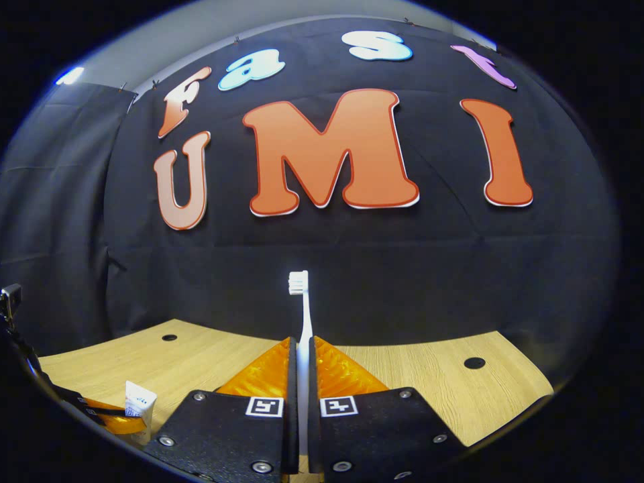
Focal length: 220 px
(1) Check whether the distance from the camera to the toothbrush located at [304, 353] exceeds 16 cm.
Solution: no
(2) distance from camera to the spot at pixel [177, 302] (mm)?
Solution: 572
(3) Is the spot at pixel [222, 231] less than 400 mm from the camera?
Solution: no
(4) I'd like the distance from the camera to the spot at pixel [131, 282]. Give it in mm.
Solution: 445
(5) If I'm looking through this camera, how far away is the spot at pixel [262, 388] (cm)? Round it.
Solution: 7
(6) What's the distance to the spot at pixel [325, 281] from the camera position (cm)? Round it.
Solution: 44
